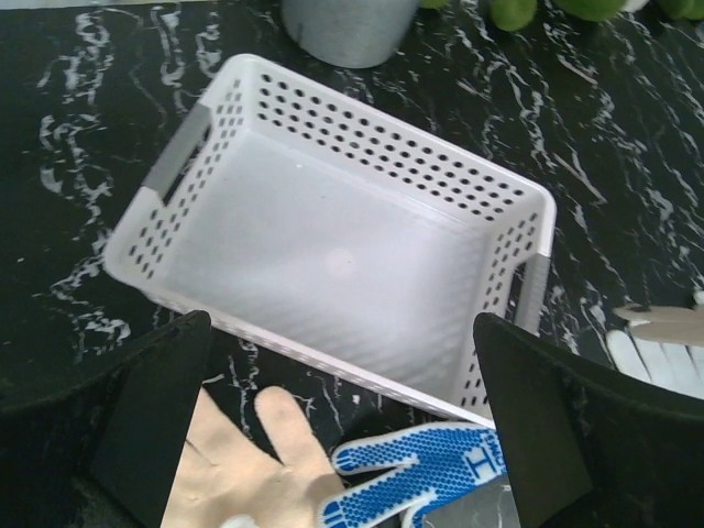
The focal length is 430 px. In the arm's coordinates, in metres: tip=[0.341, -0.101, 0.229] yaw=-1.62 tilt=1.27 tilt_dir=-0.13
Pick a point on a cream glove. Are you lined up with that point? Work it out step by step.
Cream glove: pixel (228, 484)
Where the gripper would land if it went straight down: (279, 390)
Error right in the picture ≈ -0.034 m
Error up in the picture ≈ -0.068 m
Picture right, in the arm's axes = (cos(yaw), sin(yaw)) = (cos(-1.62), sin(-1.62)) = (-0.049, -0.999)
Picture up, in the arm's axes = (-sin(yaw), cos(yaw)) = (0.999, -0.049)
Move = error right × picture right + error up × picture up = -0.034 × (-0.049, -0.999) + (-0.068) × (0.999, -0.049) = (-0.066, 0.037) m
Goal = tip + move = (0.341, -0.101) + (-0.066, 0.037) = (0.275, -0.064) m
Distance to move = √((-0.066)² + 0.037²) = 0.076 m
Lined up (within 0.02 m)? 0.076 ≥ 0.02, so no
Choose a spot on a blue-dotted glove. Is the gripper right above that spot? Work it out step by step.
Blue-dotted glove: pixel (443, 461)
Where the gripper would land if it went straight down: (279, 390)
Error right in the picture ≈ 0.121 m
Error up in the picture ≈ -0.051 m
Picture right, in the arm's axes = (cos(yaw), sin(yaw)) = (cos(-1.62), sin(-1.62)) = (-0.049, -0.999)
Picture up, in the arm's axes = (-sin(yaw), cos(yaw)) = (0.999, -0.049)
Move = error right × picture right + error up × picture up = 0.121 × (-0.049, -0.999) + (-0.051) × (0.999, -0.049) = (-0.057, -0.118) m
Goal = tip + move = (0.341, -0.101) + (-0.057, -0.118) = (0.284, -0.219) m
Distance to move = √((-0.057)² + (-0.118)²) = 0.131 m
Lined up (within 0.02 m)? 0.131 ≥ 0.02, so no
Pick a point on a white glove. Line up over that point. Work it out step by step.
White glove: pixel (661, 352)
Where the gripper would land if it went straight down: (279, 390)
Error right in the picture ≈ 0.382 m
Error up in the picture ≈ 0.047 m
Picture right, in the arm's axes = (cos(yaw), sin(yaw)) = (cos(-1.62), sin(-1.62)) = (-0.049, -0.999)
Picture up, in the arm's axes = (-sin(yaw), cos(yaw)) = (0.999, -0.049)
Move = error right × picture right + error up × picture up = 0.382 × (-0.049, -0.999) + 0.047 × (0.999, -0.049) = (0.028, -0.384) m
Goal = tip + move = (0.341, -0.101) + (0.028, -0.384) = (0.369, -0.485) m
Distance to move = √(0.028² + (-0.384)²) = 0.385 m
Already lined up (within 0.02 m)? 0.385 ≥ 0.02, so no
